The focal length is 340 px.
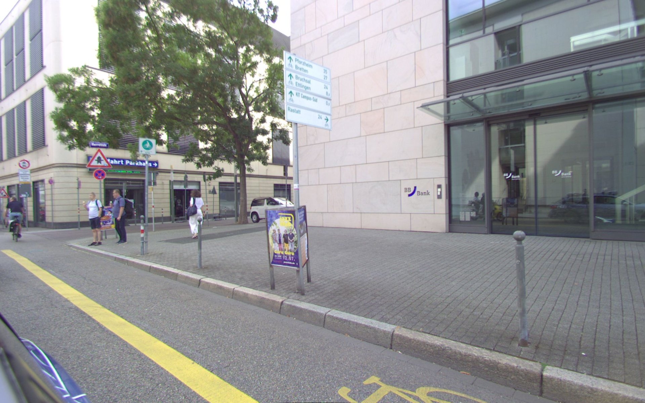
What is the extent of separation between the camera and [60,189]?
22568 mm

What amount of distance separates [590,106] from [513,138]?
9736 millimetres

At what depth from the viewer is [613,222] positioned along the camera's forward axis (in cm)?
804

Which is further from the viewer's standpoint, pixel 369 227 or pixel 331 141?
pixel 331 141

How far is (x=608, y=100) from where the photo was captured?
8147 millimetres

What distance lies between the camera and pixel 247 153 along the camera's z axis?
66.6 feet

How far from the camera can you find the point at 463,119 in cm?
995

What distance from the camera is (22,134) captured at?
27249 millimetres

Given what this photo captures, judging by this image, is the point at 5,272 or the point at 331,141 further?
the point at 331,141

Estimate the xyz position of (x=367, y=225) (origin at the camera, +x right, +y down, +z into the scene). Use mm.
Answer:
(1829, 895, 12334)

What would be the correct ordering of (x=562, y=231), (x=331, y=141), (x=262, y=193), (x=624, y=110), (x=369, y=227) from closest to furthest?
(x=562, y=231)
(x=369, y=227)
(x=331, y=141)
(x=624, y=110)
(x=262, y=193)

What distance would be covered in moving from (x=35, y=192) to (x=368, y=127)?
27.2 m

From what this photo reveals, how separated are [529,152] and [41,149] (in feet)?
117

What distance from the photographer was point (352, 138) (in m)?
12.7

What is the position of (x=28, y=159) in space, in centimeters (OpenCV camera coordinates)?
(-2253, -314, 2613)

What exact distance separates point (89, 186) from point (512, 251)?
26058 mm

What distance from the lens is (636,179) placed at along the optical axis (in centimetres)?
2015

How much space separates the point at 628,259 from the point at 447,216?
470cm

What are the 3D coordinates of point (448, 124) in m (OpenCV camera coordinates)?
(4.14, -2.34, 10.62)

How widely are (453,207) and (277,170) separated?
1175 inches

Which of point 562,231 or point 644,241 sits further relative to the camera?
point 562,231

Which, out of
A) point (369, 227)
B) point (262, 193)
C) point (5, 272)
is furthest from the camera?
point (262, 193)

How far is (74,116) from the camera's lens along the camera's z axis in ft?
49.5
